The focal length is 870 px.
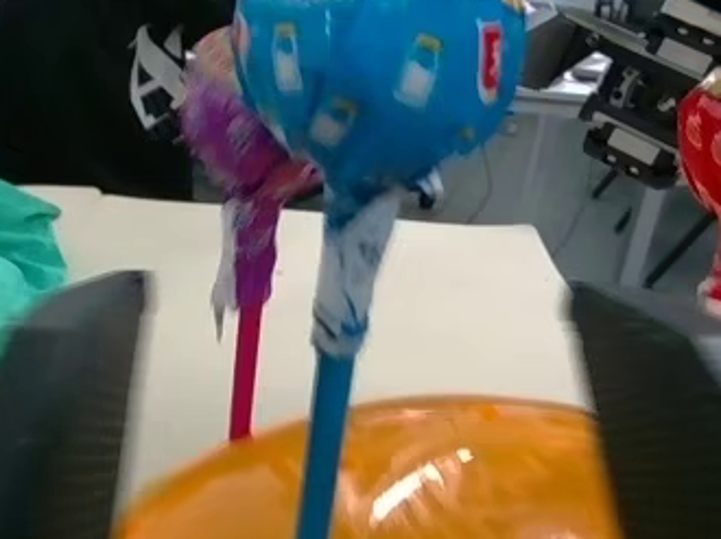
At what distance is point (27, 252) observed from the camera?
1.777 feet

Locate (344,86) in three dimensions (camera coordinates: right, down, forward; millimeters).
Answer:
(-2, -23, 109)

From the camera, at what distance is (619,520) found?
3.72 inches

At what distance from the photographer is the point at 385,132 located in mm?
112

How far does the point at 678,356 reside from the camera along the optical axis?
8.0 cm

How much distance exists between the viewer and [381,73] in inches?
4.27

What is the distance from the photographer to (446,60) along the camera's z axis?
0.362 ft

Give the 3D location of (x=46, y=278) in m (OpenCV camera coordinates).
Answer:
(-0.197, 0.005, 0.530)

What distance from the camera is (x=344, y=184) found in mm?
117

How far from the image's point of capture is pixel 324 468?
0.407ft

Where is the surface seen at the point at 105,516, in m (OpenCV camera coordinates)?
(-0.026, 0.025, 0.088)

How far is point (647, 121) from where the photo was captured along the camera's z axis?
372 mm
